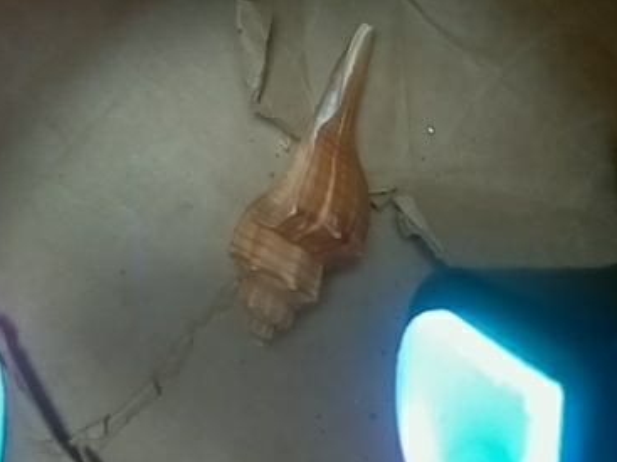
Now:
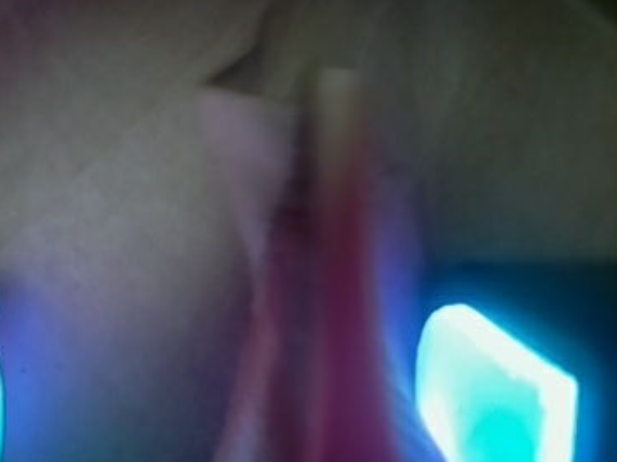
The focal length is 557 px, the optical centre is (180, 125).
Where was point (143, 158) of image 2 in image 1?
[187, 45]
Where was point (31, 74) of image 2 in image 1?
[140, 9]
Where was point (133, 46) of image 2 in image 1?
out of view
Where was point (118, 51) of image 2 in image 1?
out of view
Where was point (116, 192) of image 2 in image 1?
[176, 58]
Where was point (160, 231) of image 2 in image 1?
[194, 74]
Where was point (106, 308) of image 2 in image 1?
[172, 105]
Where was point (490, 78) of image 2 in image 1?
[333, 10]
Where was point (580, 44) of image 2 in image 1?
out of view
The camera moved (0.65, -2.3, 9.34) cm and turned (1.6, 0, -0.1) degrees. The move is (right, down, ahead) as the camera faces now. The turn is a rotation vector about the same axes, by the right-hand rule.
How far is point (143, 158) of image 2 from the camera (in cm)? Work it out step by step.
In image 1: (187, 45)
Lens distortion: small
With the camera's turn undone = (187, 45) rotated by (-1.6, 0, 0.1) degrees = (187, 61)
Disparity in y = 61 − 158 = -97 px
Pixels from centre = 61 − 125 = -64 px
Depth = (focal length × move down − pixels from centre × move ahead) / disparity = (557 × (-2.3) − (-64) × 9.34) / (-97) = (-1281.1 − (-597.76)) / (-97) = -683.34 / (-97) = 7.0 cm
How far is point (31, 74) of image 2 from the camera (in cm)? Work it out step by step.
In image 1: (140, 9)
Lens distortion: small
With the camera's turn undone = (140, 9) rotated by (-1.6, 0, 0.1) degrees = (140, 25)
Disparity in x = 140 − 31 = 109 px
Pixels from centre = 140 − 180 = -40 px
Depth = (focal length × move right − pixels from centre × move ahead) / disparity = (557 × 0.65 − (-40) × 9.34) / 109 = (362.05 − (-373.6)) / 109 = 735.65 / 109 = 6.7 cm
